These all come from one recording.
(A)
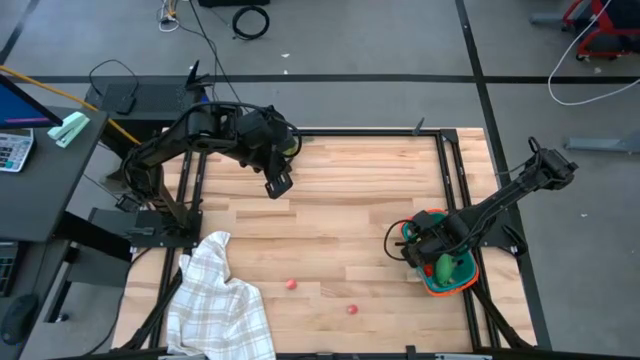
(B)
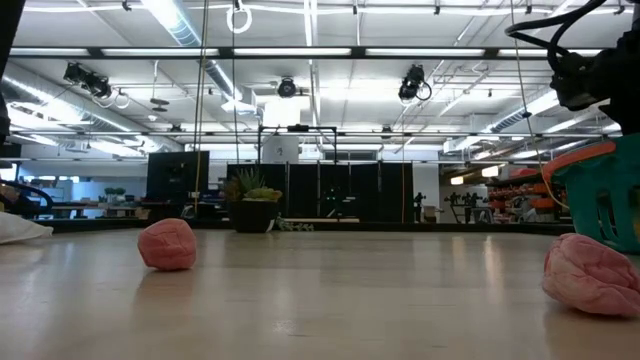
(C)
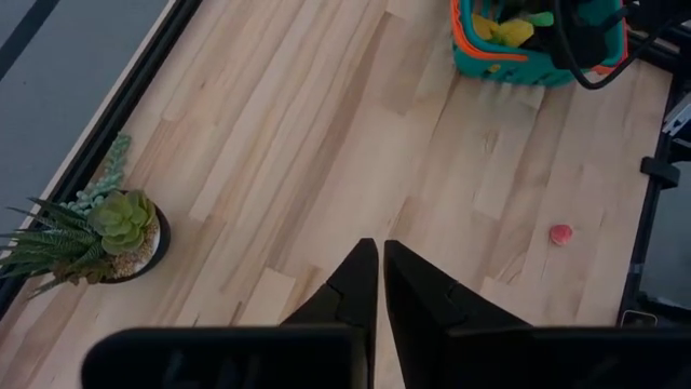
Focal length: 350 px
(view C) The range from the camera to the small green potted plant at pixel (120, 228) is 36 cm.
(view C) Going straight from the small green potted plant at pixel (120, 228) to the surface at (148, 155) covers 13 cm.
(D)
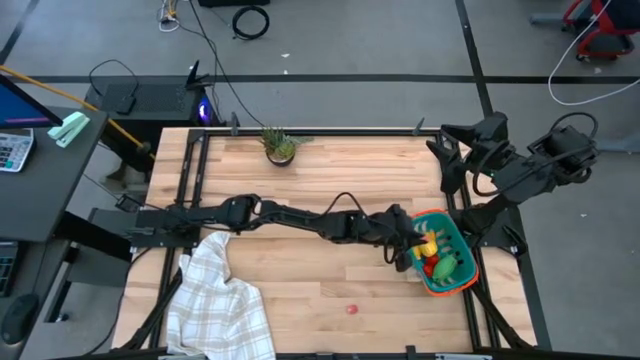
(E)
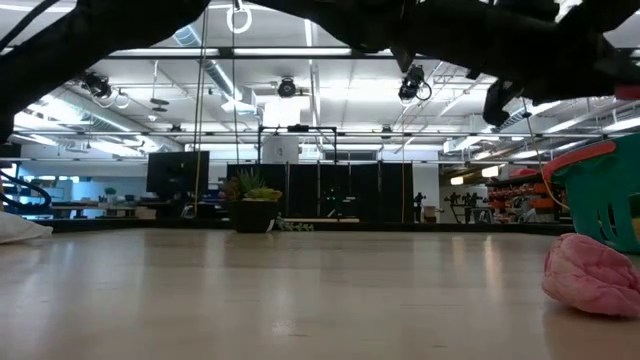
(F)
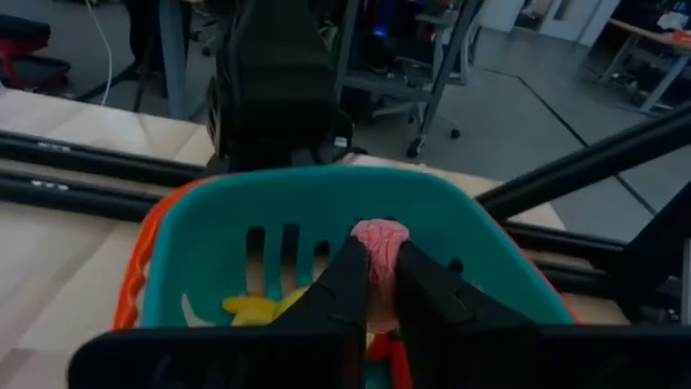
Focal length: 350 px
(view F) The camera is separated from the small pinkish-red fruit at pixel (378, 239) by 10 cm.
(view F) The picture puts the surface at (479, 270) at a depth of 25 cm.
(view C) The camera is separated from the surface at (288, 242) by 45 cm.
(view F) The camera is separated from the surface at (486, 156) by 254 cm.
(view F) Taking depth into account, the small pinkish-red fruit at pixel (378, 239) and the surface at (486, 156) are 265 cm apart.
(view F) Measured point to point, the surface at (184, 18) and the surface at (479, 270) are 194 cm apart.
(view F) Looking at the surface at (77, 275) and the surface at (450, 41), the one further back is the surface at (450, 41).
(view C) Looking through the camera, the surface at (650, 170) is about 53 cm away.
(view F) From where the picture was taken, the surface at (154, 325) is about 15 cm away.
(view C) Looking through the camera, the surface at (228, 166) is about 47 cm away.
